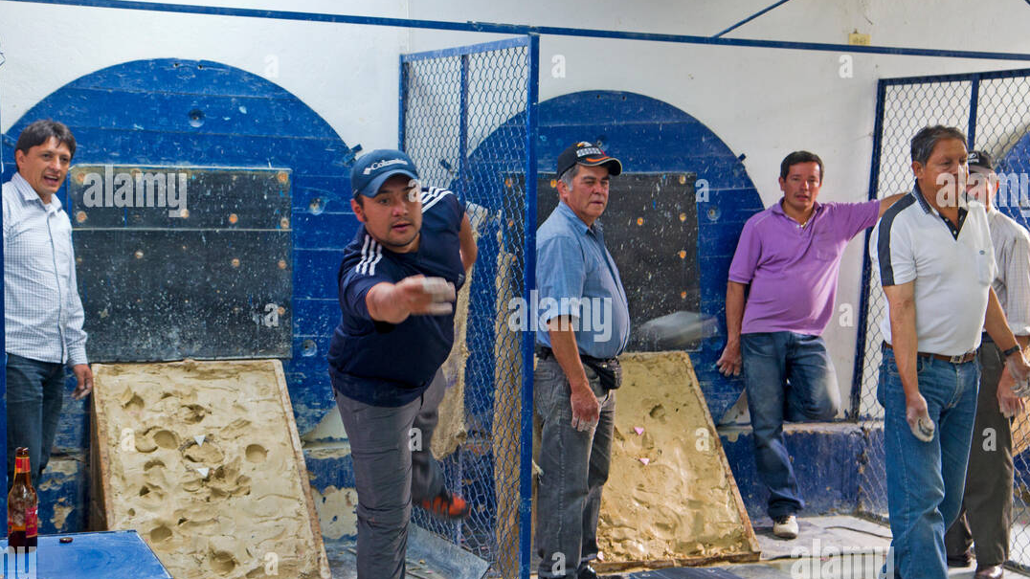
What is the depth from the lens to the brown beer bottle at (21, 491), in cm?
369.3
